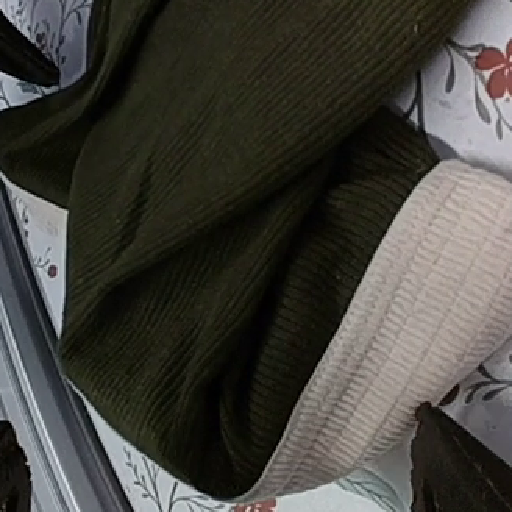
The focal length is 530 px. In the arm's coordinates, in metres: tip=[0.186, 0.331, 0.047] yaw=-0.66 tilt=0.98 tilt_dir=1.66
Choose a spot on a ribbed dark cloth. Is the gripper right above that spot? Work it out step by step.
Ribbed dark cloth: at (225, 158)
Going straight down, the gripper lands at: (256, 438)
Error right in the picture ~ -0.008 m
Error up in the picture ~ 0.061 m
Picture right, in the arm's axes = (cos(yaw), sin(yaw)) = (cos(-0.66), sin(-0.66)) = (0.790, -0.613)
Picture up, in the arm's axes = (-sin(yaw), cos(yaw)) = (0.613, 0.790)
Move = error right * picture right + error up * picture up = -0.008 * (0.790, -0.613) + 0.061 * (0.613, 0.790) = (0.031, 0.053) m
New position = tip + move = (0.186, 0.331) + (0.031, 0.053) = (0.217, 0.384) m
Distance to move = sqrt(0.031**2 + 0.053**2) = 0.061 m
Lined up (within 0.02 m)? 0.061 >= 0.02, so no
